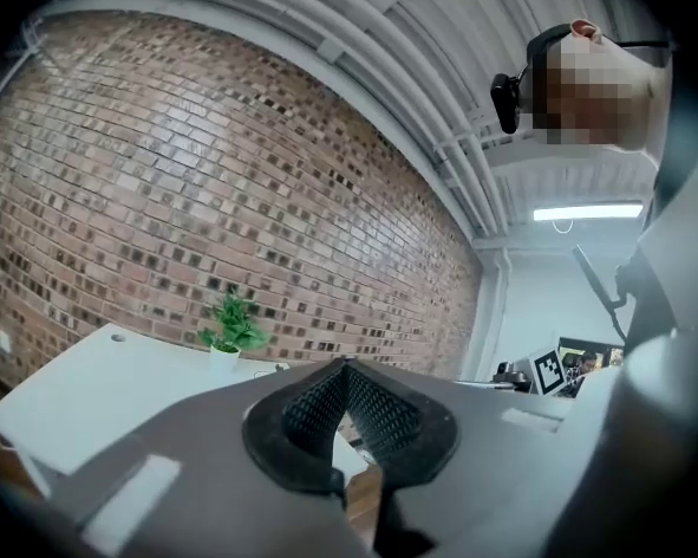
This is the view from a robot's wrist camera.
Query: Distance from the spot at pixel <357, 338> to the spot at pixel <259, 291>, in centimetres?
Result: 64.0
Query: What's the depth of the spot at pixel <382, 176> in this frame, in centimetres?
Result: 111.4
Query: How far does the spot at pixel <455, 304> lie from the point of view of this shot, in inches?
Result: 78.6
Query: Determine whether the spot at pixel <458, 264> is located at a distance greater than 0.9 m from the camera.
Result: Yep.
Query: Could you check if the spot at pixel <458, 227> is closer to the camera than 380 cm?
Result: Yep.
